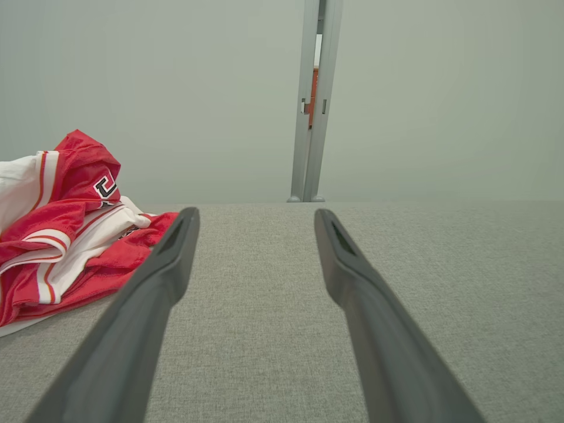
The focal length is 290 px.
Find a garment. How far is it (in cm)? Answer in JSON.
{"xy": [48, 213], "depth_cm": 28.6}
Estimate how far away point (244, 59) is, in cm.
63.9
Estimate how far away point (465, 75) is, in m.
0.67
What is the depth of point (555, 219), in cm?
43.7
